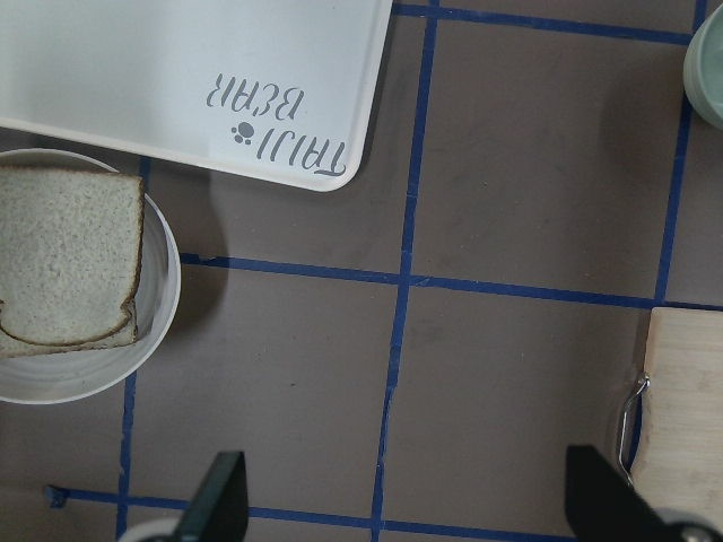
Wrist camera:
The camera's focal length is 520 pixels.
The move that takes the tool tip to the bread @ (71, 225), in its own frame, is 9.3 inches left, 2.8 inches up and 9.7 inches forward.
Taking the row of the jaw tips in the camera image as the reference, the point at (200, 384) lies above it.
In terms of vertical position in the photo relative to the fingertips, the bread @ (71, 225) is further up.
